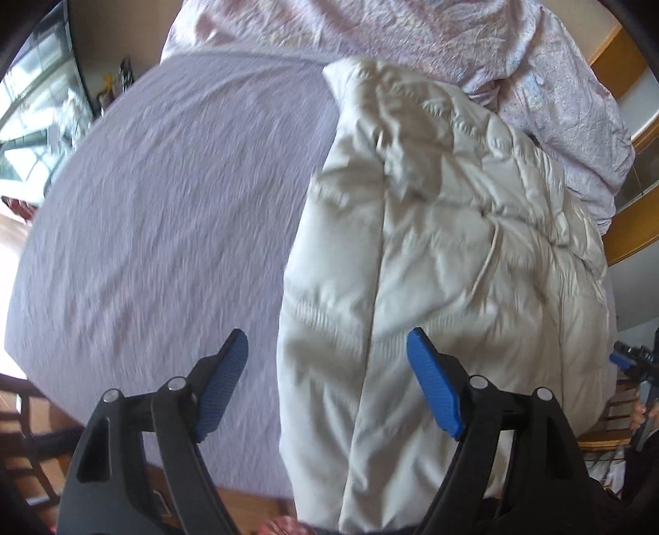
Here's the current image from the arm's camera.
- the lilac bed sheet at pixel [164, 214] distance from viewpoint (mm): 153
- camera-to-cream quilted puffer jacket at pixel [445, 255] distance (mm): 139
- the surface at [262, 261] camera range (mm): 159
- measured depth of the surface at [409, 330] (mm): 122
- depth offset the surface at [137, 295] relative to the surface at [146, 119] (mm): -47
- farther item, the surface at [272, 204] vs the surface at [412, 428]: surface at [272, 204]
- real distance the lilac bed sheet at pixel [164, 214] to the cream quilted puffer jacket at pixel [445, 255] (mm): 192
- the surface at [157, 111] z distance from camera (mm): 183
